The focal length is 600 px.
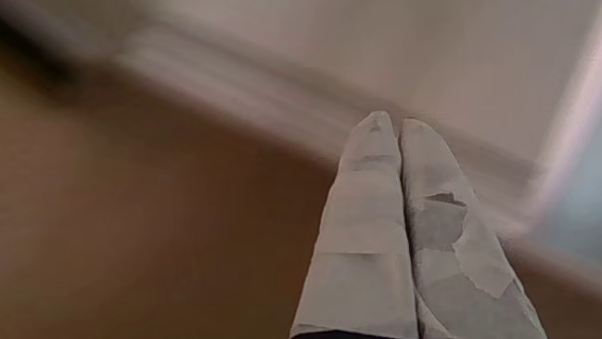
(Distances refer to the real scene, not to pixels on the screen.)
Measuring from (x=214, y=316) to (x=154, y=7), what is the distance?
498mm

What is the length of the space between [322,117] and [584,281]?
44.1 cm

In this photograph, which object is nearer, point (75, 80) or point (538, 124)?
point (538, 124)

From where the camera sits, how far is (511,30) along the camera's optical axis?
2.811 feet

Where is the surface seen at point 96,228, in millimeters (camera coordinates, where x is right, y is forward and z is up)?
(-341, 1029, -99)

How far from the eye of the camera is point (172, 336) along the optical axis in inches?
37.05

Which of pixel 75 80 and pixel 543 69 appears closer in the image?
pixel 543 69

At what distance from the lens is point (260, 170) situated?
3.236 feet

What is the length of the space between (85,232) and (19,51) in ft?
1.087

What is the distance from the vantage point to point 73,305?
99.8cm

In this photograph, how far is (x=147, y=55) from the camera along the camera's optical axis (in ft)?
3.357

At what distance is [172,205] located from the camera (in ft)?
3.305

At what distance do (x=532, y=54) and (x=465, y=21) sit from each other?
112mm

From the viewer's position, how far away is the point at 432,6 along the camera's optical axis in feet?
2.967

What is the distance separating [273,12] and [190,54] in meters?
0.153

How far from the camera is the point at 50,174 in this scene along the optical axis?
108.5 centimetres

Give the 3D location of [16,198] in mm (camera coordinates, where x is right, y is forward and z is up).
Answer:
(-500, 1087, -50)

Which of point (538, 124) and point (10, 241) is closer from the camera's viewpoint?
point (538, 124)

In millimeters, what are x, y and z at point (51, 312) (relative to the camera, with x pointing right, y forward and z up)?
(-406, 1004, -233)

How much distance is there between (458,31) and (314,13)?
0.759 feet

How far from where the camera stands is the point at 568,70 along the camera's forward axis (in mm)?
815
